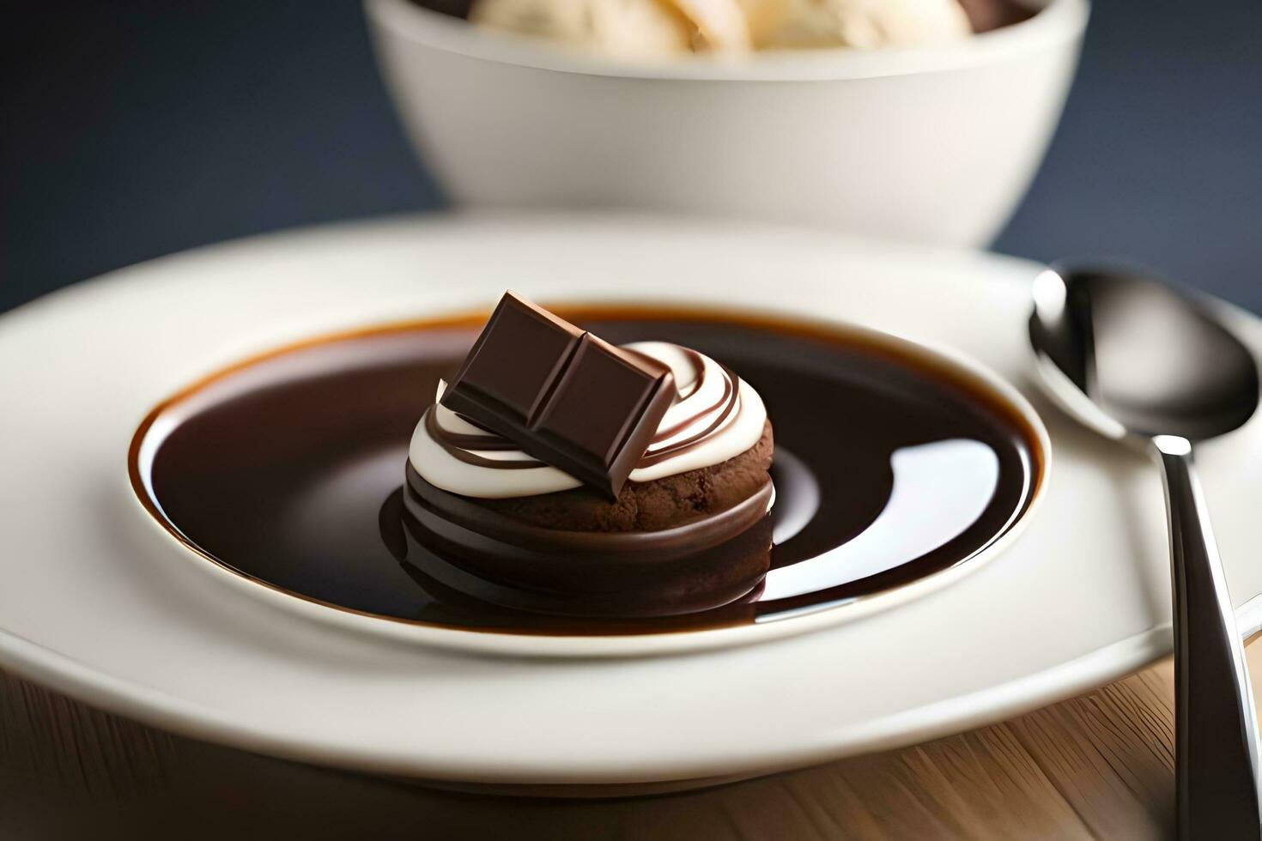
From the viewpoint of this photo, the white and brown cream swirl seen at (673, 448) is 36.7 centimetres away.
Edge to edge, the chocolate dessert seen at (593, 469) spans 6.1 centimetres.
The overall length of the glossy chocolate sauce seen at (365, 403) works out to 16.4 centimetres.
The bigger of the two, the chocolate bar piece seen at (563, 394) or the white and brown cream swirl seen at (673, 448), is the white and brown cream swirl.
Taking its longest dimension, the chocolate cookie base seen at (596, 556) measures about 6.0 centimetres.
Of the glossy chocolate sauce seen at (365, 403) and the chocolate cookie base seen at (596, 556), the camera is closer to the chocolate cookie base.
